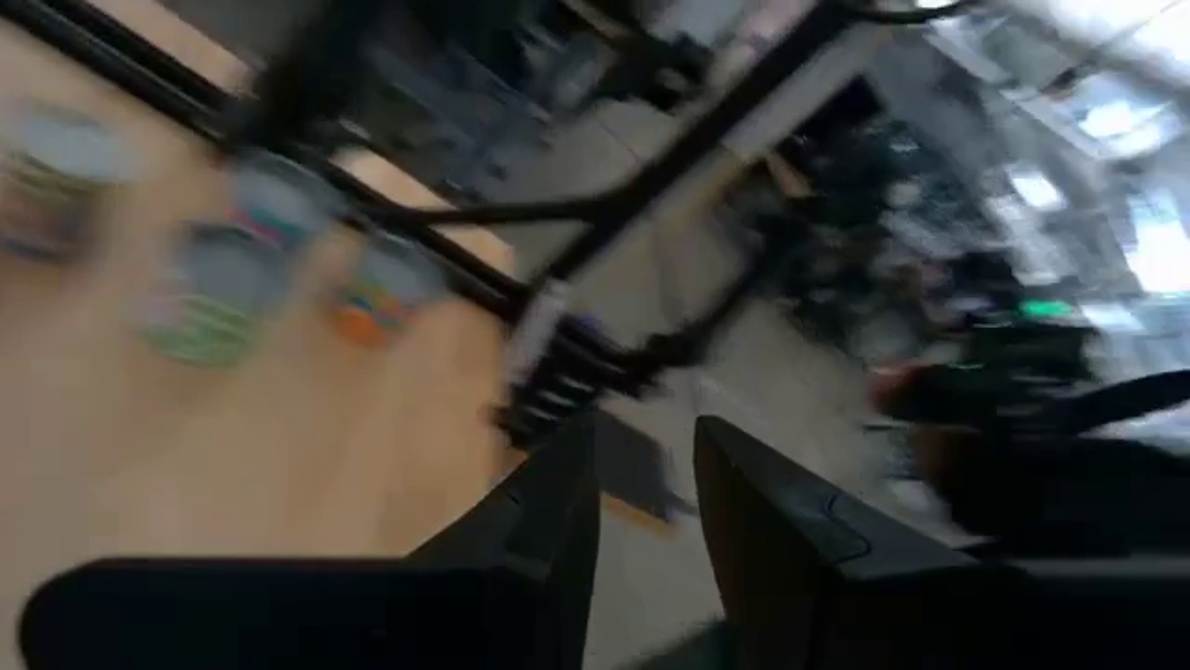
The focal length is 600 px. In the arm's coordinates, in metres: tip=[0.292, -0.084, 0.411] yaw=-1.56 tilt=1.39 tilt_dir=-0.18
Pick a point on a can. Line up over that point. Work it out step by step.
Can: at (212, 300)
Where the gripper would land: below the image
Offset right in the image ≈ -0.094 m
Offset up in the image ≈ 0.194 m
Image right, in the arm's axes = (cos(yaw), sin(yaw)) = (cos(-1.56), sin(-1.56)) = (0.011, -1.000)
Image up, in the arm's axes = (-sin(yaw), cos(yaw)) = (1.000, 0.011)
Move = offset right × image right + offset up × image up = -0.094 × (0.011, -1.000) + 0.194 × (1.000, 0.011) = (0.193, 0.096) m
Target = tip + move = (0.292, -0.084) + (0.193, 0.096) = (0.485, 0.012) m
Distance to move = √(0.193² + 0.096²) = 0.216 m
Lined up before the move (within 0.02 m)? 0.216 ≥ 0.02, so no
